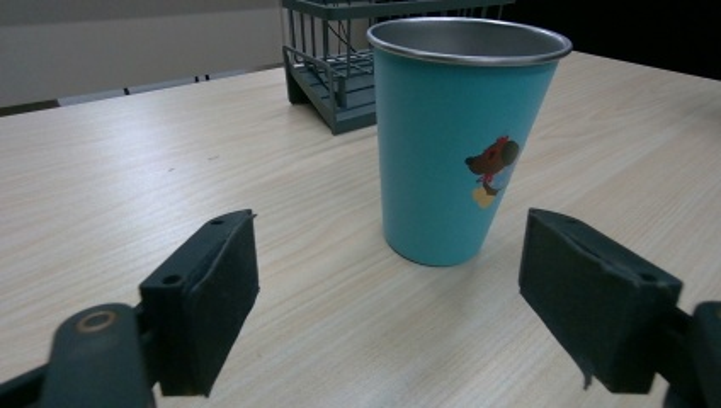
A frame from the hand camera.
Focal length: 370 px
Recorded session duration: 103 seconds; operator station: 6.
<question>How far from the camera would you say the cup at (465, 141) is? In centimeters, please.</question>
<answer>15.1 centimeters.</answer>
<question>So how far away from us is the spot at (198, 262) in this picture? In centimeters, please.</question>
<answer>7.1 centimeters.</answer>
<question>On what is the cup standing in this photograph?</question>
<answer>On a light wood-grain tabletop</answer>
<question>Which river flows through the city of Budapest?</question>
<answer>The Danube</answer>
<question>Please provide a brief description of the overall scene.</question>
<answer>A teal cup with a silver rim and a cartoon animal on its side stands on a light wood-grain surface. A dark grey wire rack or basket is partly visible behind it. Two dark gripper fingers extend into view from the lower left and lower right.</answer>
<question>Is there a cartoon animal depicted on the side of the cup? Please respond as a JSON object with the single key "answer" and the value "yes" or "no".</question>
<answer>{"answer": "yes"}</answer>
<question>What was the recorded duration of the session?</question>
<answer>The recorded session lasted 103 seconds.</answer>
